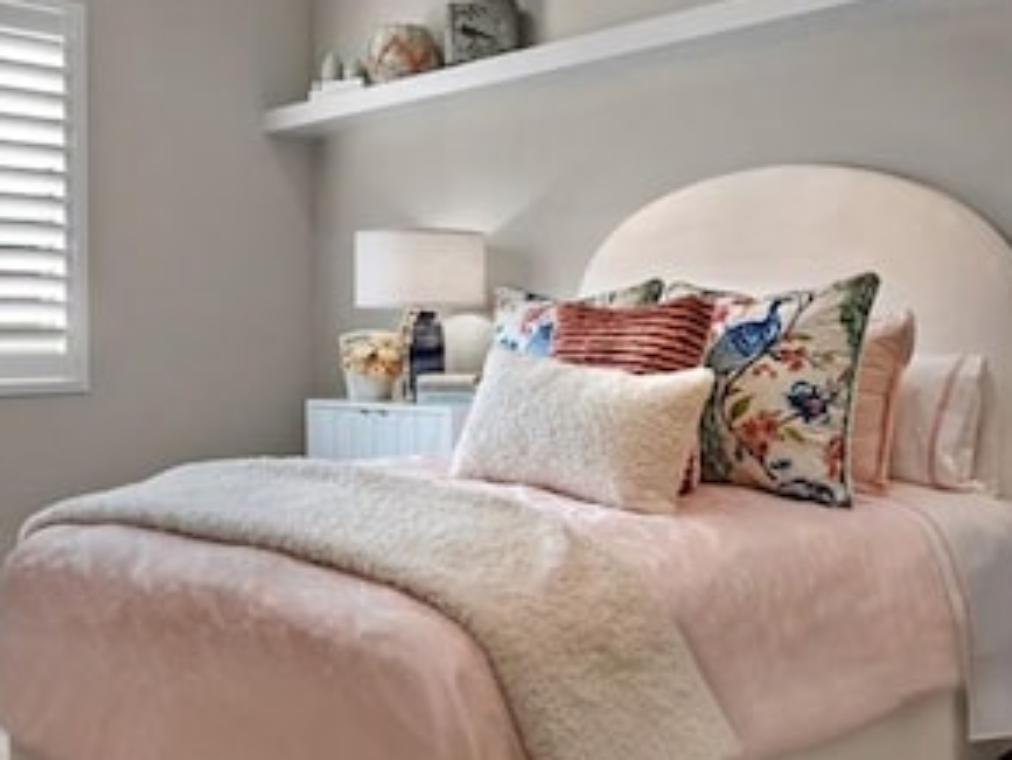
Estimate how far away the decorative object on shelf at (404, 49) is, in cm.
434.4
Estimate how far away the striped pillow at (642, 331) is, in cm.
277.1
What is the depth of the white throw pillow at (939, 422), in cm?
291.6
